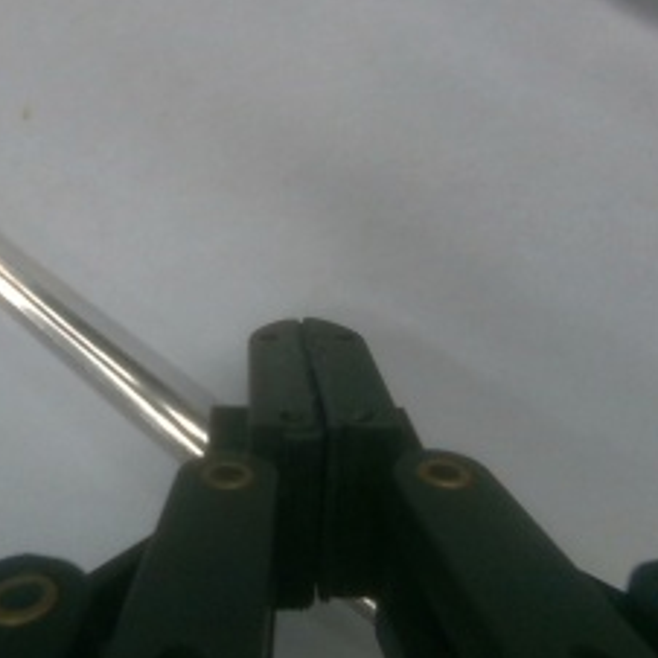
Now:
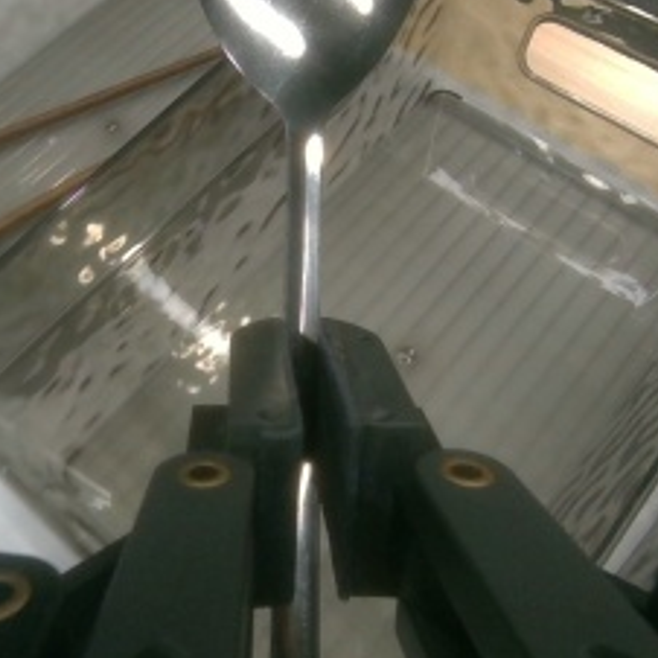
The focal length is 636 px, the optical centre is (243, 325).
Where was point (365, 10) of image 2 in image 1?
moved
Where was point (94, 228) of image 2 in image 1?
out of view
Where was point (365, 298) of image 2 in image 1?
out of view
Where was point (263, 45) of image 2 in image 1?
moved
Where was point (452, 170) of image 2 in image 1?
out of view
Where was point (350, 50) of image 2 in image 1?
moved
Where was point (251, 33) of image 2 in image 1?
moved
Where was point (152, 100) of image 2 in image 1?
out of view
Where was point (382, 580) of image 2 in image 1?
on the gripper
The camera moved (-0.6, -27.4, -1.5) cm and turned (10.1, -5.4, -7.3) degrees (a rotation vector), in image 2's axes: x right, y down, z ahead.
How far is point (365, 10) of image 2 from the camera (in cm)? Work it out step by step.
Same point in image 1: it moved, so can't triangulate
Estimated depth ≈ 8.2 cm
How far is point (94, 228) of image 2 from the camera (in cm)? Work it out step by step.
Same point in image 1: out of view, so can't triangulate
Estimated depth ≈ 21.9 cm
